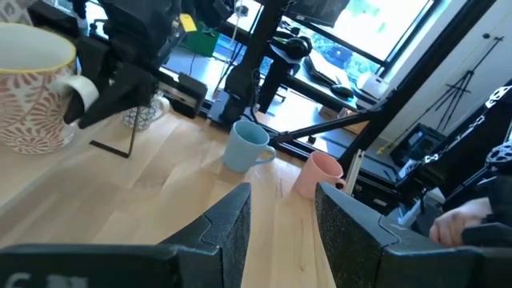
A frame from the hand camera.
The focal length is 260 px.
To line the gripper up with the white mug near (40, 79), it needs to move 19 cm to the left.
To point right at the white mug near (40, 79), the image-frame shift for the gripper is up.
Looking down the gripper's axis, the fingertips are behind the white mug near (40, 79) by 12 cm.
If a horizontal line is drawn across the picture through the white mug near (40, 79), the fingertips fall below it.
